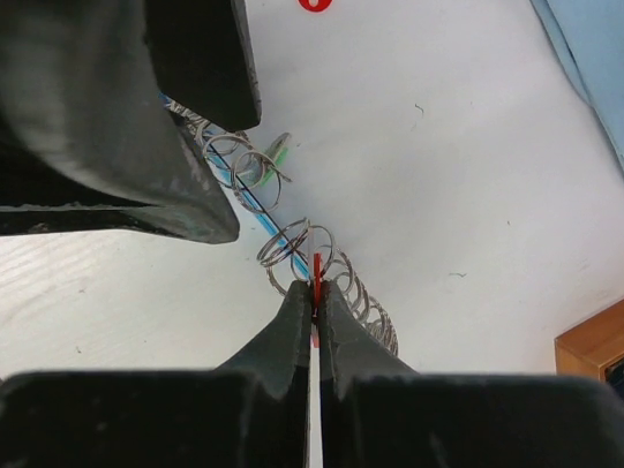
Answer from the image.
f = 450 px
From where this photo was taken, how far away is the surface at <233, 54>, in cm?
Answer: Roughly 10.5cm.
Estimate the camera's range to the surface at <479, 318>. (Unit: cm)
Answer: Roughly 37.8cm.
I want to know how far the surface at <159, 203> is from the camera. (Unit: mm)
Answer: Roughly 71mm.
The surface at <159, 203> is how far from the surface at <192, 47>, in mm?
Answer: Roughly 52mm.
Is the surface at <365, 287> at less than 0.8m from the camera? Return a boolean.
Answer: True
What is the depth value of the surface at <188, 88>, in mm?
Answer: Roughly 122mm.
